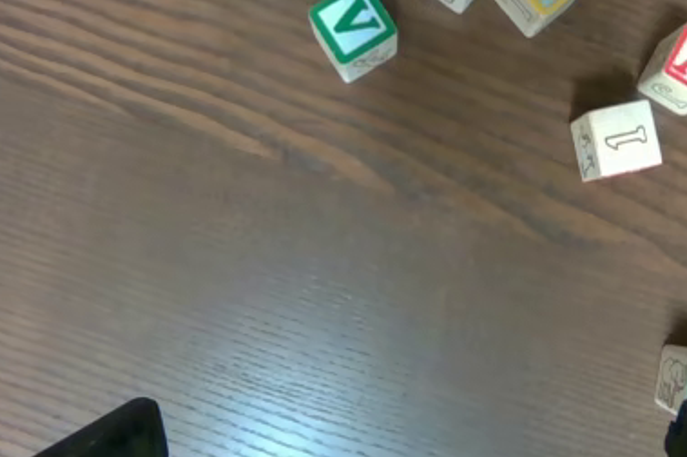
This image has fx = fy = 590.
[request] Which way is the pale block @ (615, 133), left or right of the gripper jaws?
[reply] Going by the photo, right.
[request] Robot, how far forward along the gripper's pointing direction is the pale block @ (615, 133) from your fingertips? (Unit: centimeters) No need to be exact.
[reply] Approx. 19 cm.
